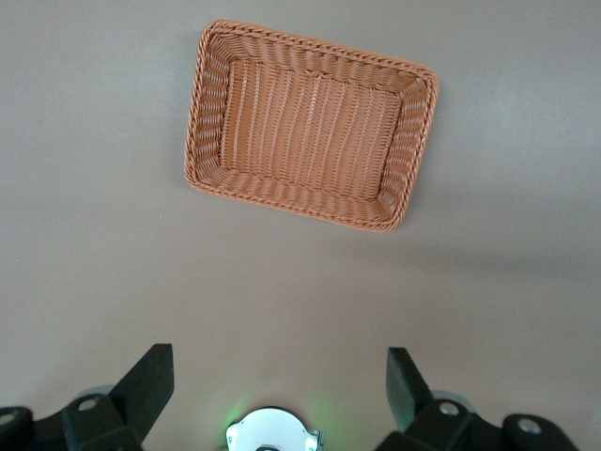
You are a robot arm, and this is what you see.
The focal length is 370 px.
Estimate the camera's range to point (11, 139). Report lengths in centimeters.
About 61.2 centimeters
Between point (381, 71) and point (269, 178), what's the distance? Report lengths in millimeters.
About 238 millimeters
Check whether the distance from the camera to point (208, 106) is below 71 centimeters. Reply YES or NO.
YES
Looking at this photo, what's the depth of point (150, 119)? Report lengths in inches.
About 23.4 inches
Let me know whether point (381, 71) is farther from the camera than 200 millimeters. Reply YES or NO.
YES
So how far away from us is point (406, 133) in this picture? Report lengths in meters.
About 0.550 meters
